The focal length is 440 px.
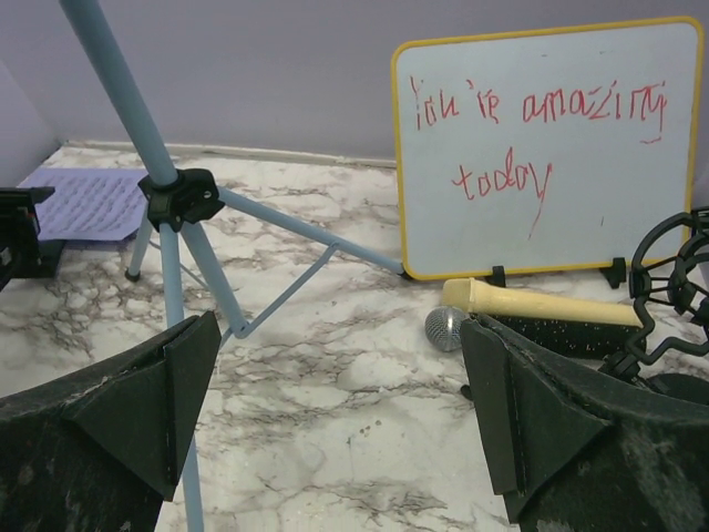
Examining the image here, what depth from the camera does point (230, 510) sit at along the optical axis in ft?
1.344

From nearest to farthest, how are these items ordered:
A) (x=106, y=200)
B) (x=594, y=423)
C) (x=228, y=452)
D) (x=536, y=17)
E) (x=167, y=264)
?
(x=594, y=423) < (x=167, y=264) < (x=228, y=452) < (x=536, y=17) < (x=106, y=200)

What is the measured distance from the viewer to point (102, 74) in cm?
26.4

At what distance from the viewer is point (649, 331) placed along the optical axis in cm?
27.0

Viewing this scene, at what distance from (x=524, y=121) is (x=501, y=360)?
46.5 centimetres

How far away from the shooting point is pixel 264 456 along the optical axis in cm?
44.1

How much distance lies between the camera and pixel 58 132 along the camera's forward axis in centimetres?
90.0

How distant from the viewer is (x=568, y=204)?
0.524m

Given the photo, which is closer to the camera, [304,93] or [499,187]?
[499,187]

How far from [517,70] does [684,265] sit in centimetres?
32.3

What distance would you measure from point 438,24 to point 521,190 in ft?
0.832

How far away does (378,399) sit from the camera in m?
0.473

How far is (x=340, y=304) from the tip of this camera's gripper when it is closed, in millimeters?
413

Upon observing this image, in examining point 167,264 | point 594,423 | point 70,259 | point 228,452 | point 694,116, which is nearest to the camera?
point 594,423

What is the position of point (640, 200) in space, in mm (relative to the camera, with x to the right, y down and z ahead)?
(342, -84, 520)

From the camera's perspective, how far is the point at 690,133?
1.646 feet

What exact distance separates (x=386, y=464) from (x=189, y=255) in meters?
0.406

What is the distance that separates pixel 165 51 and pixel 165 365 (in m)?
0.749

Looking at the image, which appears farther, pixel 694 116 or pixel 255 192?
pixel 255 192

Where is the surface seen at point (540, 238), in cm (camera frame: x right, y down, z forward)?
(22.5, -3.7, 53.4)

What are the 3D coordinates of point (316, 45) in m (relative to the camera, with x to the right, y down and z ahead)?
(-0.061, -0.329, 0.636)

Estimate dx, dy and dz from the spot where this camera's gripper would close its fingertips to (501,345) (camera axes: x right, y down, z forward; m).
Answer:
(0.044, 0.001, -0.035)

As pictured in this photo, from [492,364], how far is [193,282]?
1.807ft

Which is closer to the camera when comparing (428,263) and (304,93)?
(428,263)

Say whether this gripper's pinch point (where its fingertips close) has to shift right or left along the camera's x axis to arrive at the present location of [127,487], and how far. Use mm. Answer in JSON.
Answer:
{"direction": "left", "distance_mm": 44}

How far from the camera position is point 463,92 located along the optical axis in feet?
1.640

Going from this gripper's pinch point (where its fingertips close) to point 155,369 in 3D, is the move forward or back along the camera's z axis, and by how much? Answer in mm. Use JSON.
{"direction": "back", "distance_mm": 44}
